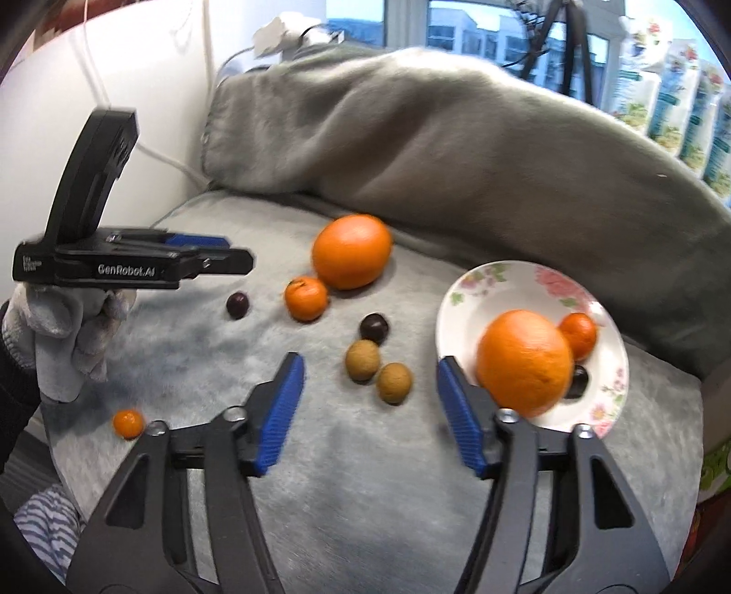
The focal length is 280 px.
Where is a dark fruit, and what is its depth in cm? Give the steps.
Position in the image: (374, 326)
Edges: (361, 322), (388, 333)
Size in pixels = √((388 - 361)² + (333 - 322)²) = 29 px
Real size ≈ 2.2 cm
Distance from the camera = focal length × real size / size in pixels = 280 × 2.2 / 29 = 21.2 cm
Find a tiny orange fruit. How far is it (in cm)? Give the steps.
Position in the image: (305, 295)
Edges: (296, 278), (316, 318)
Size in pixels = √((316 - 296)² + (318 - 278)²) = 45 px
Real size ≈ 3.7 cm
Distance from the camera = focal length × real size / size in pixels = 280 × 3.7 / 45 = 23.0 cm
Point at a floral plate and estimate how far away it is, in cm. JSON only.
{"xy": [491, 289], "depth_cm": 23.3}
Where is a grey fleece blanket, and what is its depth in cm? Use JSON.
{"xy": [463, 153], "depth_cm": 20.8}
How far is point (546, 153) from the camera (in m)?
0.170
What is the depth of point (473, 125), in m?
0.192
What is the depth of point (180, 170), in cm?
36.5
